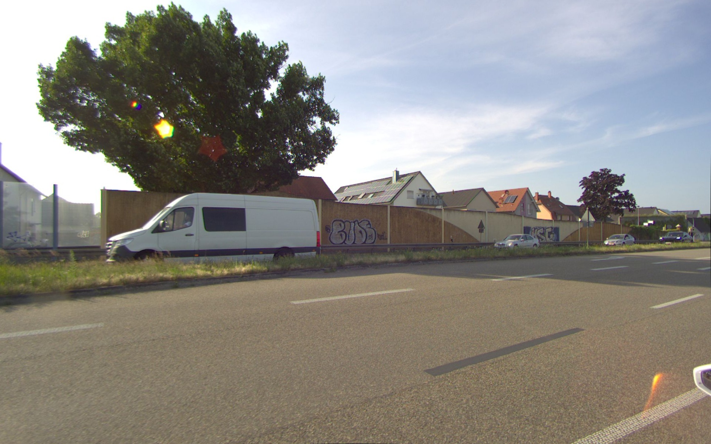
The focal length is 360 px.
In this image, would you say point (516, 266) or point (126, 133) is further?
point (126, 133)

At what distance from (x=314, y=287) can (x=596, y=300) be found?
19.0 ft

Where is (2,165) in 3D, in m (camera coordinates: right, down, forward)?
(-32.24, -5.17, 33.06)

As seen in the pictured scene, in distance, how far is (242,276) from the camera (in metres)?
9.42

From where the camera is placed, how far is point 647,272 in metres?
11.9

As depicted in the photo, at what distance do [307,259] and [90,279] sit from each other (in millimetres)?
5413

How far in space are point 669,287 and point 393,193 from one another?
156 feet

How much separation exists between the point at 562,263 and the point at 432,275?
7084 mm

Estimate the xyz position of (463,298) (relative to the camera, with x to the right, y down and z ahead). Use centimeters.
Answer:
(208, 142, 725)

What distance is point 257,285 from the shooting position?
8228 mm

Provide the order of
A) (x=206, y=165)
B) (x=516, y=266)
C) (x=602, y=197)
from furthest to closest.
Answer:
(x=602, y=197) > (x=206, y=165) > (x=516, y=266)

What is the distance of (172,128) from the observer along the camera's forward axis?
19.7 metres

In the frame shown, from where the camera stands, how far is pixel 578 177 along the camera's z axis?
205 feet

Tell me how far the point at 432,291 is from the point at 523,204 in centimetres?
7579

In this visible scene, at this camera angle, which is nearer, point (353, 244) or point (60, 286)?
point (60, 286)

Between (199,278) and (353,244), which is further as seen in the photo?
(353,244)

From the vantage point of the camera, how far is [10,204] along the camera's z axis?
3356cm

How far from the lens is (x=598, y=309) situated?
21.5 ft

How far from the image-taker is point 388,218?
28.3 m

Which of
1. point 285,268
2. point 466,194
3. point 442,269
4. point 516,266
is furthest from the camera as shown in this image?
point 466,194

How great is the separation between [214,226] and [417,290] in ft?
24.2

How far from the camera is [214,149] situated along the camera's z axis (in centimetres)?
2202

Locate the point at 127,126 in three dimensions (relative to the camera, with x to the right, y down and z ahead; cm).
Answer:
(-1365, -558, 2153)
